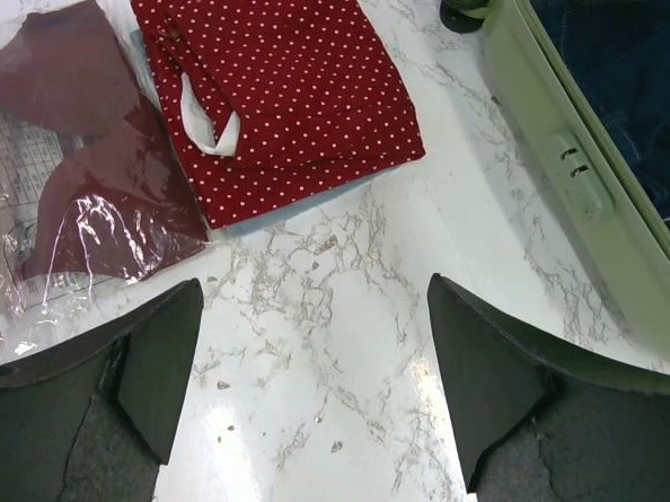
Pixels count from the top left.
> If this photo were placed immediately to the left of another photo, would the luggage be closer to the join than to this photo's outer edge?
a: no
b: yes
b: yes
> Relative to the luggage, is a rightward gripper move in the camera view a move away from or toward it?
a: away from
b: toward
b: toward
